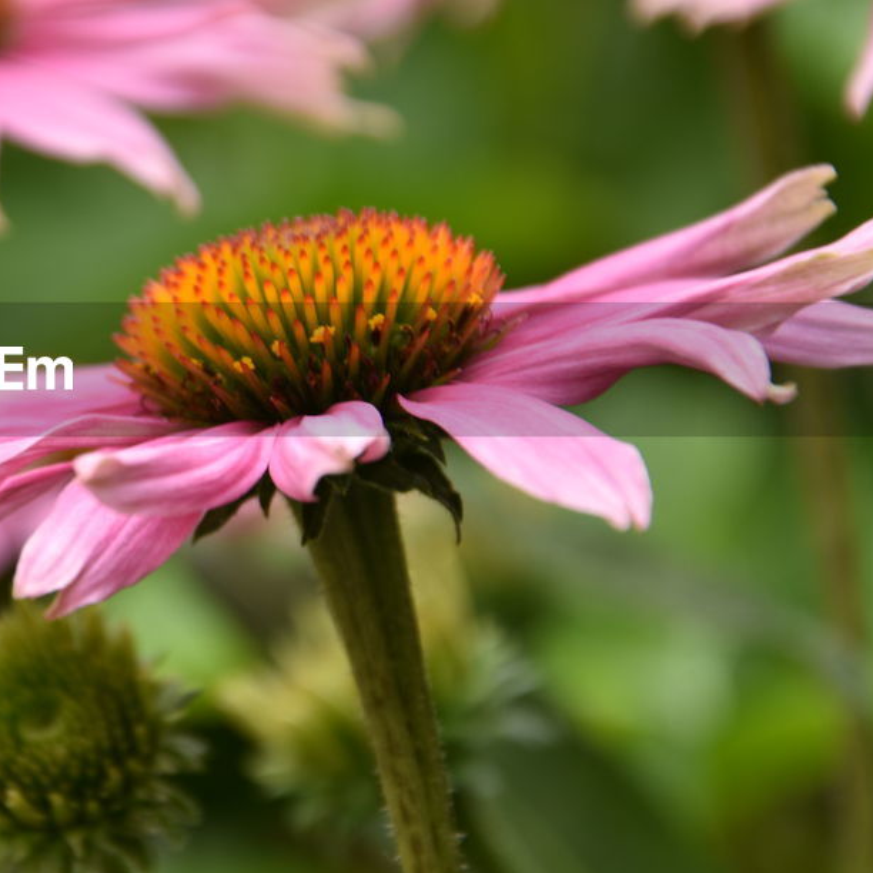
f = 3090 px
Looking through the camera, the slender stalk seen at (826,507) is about 32 cm away.
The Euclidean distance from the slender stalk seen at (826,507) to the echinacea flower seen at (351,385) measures 10 cm.
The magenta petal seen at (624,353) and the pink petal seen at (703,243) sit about 2 cm from each other.
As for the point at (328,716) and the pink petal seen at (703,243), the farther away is the point at (328,716).
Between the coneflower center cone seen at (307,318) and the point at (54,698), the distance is 4 cm.
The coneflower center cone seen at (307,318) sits 24 cm from the camera.
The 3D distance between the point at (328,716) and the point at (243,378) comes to 7 cm.
